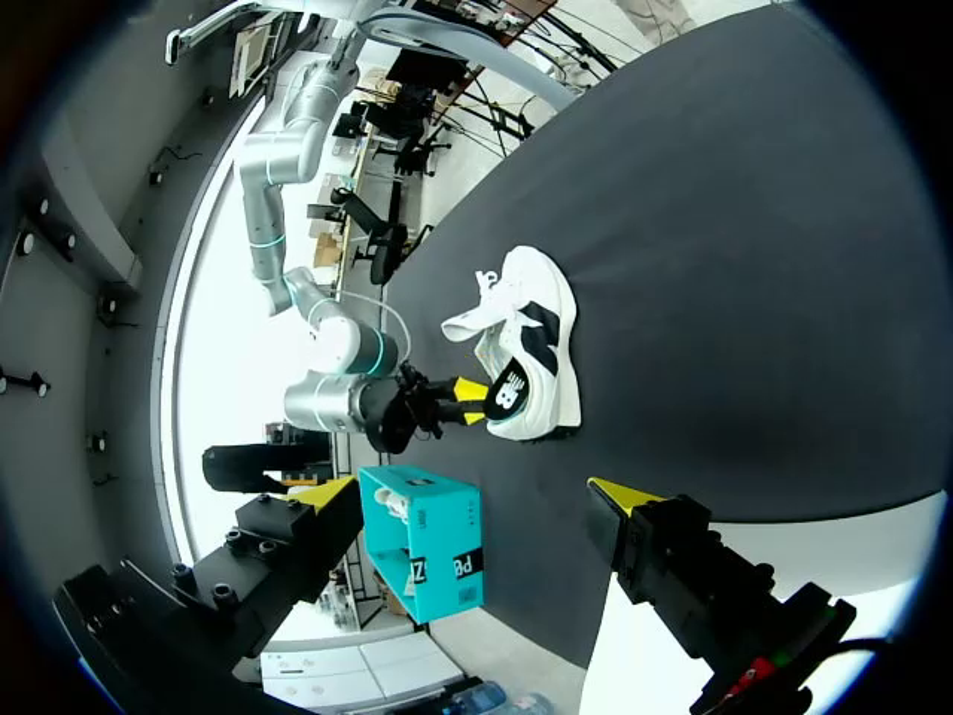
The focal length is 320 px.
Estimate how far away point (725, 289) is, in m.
0.243
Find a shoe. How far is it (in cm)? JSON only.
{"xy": [524, 316], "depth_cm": 40.7}
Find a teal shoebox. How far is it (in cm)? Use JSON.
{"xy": [428, 557], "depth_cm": 50.3}
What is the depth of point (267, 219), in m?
0.507
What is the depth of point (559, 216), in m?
0.450
